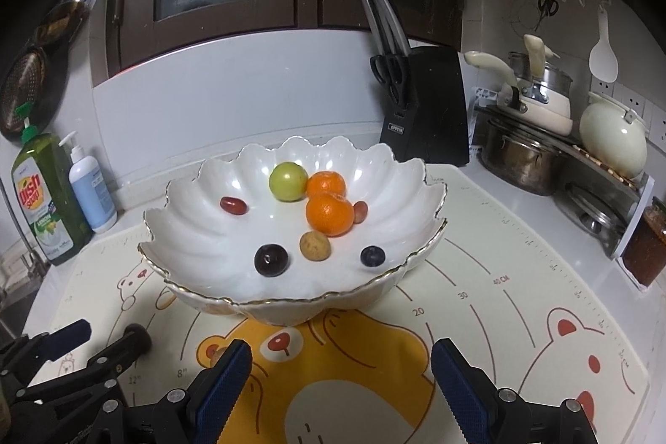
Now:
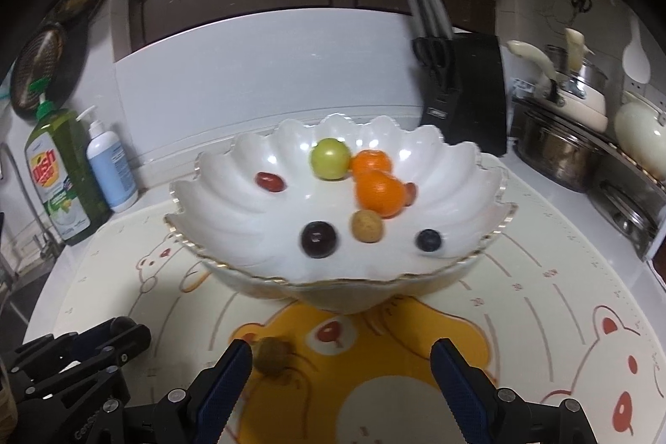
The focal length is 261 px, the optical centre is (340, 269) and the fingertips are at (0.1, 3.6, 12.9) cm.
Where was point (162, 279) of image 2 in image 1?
[140, 297]
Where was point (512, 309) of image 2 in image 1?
[455, 316]
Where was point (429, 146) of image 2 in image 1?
[381, 164]
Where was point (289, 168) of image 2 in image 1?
[251, 191]
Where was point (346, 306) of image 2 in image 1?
[289, 320]
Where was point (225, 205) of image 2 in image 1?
[192, 230]
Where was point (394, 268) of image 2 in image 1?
[338, 283]
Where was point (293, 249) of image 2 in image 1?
[251, 269]
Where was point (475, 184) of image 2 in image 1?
[420, 199]
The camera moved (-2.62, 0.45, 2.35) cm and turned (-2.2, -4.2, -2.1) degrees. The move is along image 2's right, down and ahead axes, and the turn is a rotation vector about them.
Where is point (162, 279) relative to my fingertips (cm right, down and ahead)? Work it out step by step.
In image 1: (140, 297)
Lens distortion: too large to triangulate
Depth by eye ≈ 20.1 cm
Right of the camera ≈ -16.6 cm
Down from the camera ≈ 0.9 cm
Offset = (right, down, depth) - fingertips = (-16.6, 0.9, 20.1) - (0.1, 3.6, 12.9) = (-16.7, -2.7, 7.2) cm
Would the fingertips close on that exact spot? no
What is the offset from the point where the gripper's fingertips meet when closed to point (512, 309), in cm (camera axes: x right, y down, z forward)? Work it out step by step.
In image 1: (455, 316)
Lens distortion: too large to triangulate
Depth by eye ≈ 17.1 cm
Right of the camera ≈ 13.5 cm
Down from the camera ≈ 3.1 cm
Offset = (right, down, depth) - fingertips = (13.5, 3.1, 17.1) - (0.1, 3.6, 12.9) = (13.4, -0.5, 4.2) cm
Would the fingertips close on that exact spot? no
